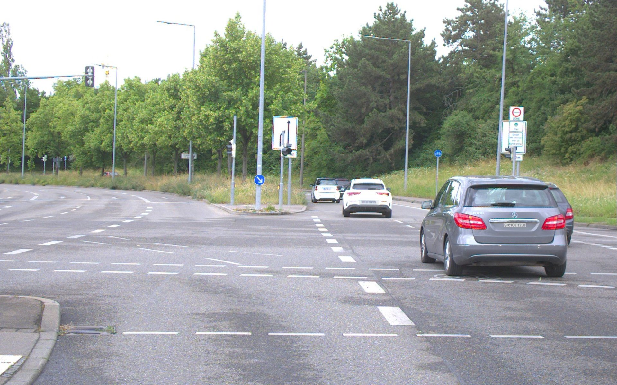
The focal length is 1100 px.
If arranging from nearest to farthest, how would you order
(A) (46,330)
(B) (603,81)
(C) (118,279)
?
1. (A) (46,330)
2. (C) (118,279)
3. (B) (603,81)

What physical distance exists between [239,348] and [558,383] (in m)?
2.88

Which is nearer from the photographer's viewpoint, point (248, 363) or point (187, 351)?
point (248, 363)

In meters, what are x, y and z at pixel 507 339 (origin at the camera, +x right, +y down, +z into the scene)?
(1.86, 1.38, 10.16)

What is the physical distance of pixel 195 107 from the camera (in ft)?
250

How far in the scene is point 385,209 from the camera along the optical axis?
4026cm

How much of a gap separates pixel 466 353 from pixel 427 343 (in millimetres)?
455

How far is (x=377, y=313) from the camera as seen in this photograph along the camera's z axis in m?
12.1

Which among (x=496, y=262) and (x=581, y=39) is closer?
(x=496, y=262)

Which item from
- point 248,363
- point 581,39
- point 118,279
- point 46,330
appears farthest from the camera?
point 581,39

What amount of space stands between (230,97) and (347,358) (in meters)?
53.3

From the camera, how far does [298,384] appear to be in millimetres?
7984

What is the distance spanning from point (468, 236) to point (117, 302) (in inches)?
217

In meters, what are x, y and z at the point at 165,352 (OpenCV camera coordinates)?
(-1.19, 1.37, 9.31)

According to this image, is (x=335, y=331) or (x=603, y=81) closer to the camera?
(x=335, y=331)

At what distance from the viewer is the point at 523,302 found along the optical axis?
13.3 meters

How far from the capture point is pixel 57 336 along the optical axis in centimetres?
991

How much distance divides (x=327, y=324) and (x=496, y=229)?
16.9ft

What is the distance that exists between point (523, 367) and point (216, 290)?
20.1 ft

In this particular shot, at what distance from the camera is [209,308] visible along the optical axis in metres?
12.2

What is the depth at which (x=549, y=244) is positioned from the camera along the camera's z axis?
1551 cm

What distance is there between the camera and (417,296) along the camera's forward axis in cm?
1372

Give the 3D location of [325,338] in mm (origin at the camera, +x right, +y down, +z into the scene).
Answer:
(172, 1368, 10102)
